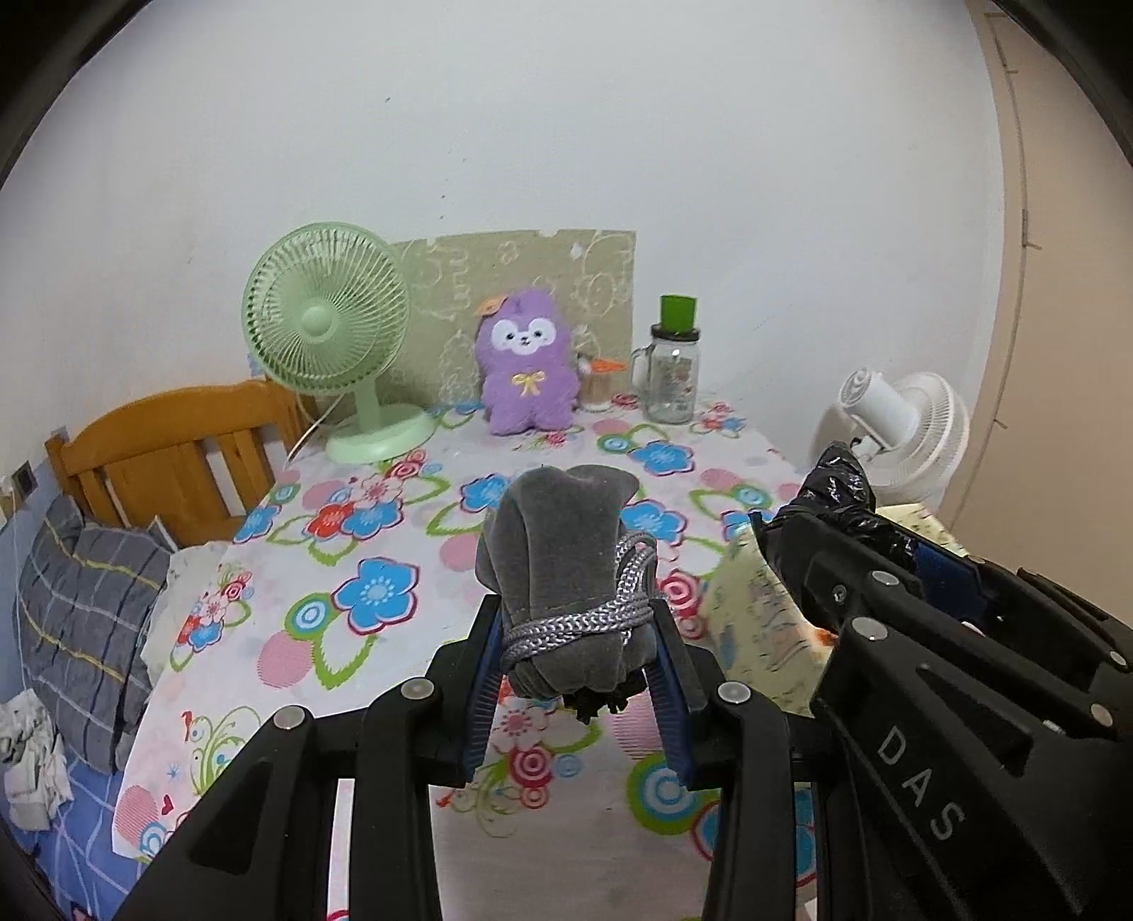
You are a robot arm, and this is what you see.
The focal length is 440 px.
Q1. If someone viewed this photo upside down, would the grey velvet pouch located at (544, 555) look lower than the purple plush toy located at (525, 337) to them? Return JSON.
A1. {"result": "no"}

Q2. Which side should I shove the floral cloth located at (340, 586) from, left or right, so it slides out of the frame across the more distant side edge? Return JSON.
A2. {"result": "left"}

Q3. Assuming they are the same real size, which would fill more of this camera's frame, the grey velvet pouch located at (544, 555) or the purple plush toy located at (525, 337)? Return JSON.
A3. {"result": "the grey velvet pouch"}

